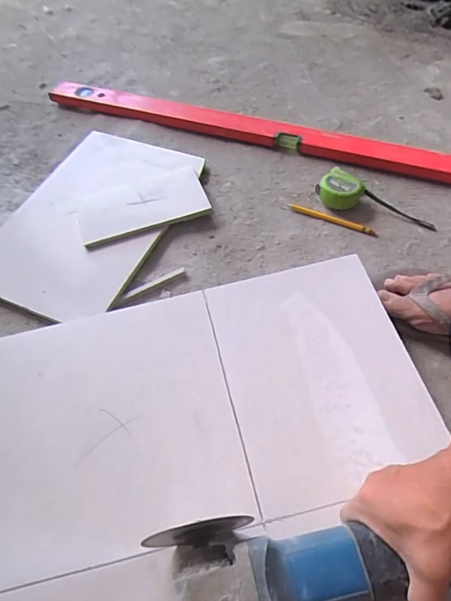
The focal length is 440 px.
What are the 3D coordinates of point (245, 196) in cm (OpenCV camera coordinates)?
(3.3, -17.2, 72.1)

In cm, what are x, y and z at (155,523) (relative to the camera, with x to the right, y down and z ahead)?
(-7.0, 22.4, 44.0)

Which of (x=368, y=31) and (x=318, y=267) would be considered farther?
(x=368, y=31)

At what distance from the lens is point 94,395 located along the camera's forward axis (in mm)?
511

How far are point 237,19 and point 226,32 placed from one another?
7.3 cm

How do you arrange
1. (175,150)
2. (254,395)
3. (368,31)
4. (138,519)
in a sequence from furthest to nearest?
(368,31), (175,150), (254,395), (138,519)

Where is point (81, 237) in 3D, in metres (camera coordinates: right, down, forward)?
(-0.218, -0.095, 0.663)

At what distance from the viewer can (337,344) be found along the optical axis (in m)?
0.527

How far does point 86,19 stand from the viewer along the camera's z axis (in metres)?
1.056

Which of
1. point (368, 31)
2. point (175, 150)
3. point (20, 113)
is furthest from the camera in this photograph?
point (368, 31)

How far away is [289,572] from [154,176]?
0.594 m

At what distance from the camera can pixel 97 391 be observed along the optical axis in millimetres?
513

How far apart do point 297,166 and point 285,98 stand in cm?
19.7

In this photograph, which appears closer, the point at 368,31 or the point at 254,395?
the point at 254,395

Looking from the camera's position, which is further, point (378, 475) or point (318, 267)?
point (318, 267)

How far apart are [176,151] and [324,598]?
0.674m

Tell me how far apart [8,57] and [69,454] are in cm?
92.1

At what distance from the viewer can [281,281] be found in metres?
0.578

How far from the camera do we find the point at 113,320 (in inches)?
22.07

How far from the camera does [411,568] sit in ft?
1.100

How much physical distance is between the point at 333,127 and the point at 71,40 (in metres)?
0.652

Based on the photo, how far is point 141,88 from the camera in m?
0.895

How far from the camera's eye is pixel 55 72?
0.932 meters
